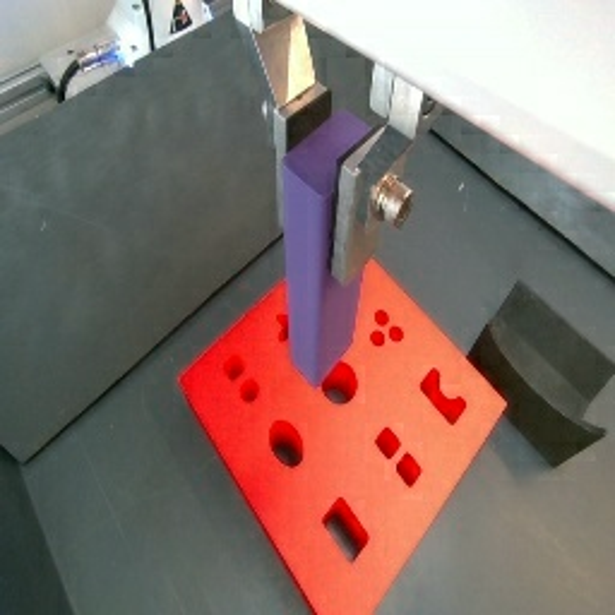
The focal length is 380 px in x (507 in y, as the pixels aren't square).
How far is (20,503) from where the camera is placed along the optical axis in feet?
1.14

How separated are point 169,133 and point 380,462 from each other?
33.8 cm

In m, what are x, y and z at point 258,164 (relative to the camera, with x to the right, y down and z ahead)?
(-0.053, -0.137, 0.471)

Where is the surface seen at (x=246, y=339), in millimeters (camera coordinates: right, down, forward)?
(-55, 23, 384)

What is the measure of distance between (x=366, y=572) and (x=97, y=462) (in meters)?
0.27

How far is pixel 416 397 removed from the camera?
1.185 feet

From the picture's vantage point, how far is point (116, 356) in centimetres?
40.4

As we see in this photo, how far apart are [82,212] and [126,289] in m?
0.07

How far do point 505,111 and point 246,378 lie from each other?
322mm

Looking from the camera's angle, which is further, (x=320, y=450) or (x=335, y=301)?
(x=320, y=450)

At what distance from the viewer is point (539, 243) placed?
1.679ft

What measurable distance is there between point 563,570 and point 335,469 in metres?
0.23

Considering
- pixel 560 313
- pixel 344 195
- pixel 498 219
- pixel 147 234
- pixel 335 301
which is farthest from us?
pixel 498 219

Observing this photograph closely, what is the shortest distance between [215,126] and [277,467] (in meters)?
0.30

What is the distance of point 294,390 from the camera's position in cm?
36.2

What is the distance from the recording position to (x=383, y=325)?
40.9 cm

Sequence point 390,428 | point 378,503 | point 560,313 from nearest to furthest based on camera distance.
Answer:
point 378,503 → point 390,428 → point 560,313

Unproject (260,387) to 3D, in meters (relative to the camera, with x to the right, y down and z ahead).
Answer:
(-0.038, 0.056, 0.363)

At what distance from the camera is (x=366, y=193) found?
115mm

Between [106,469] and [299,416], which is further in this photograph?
[106,469]

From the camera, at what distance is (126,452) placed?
0.38 metres

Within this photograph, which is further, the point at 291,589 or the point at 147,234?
the point at 147,234

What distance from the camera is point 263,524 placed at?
13.05 inches
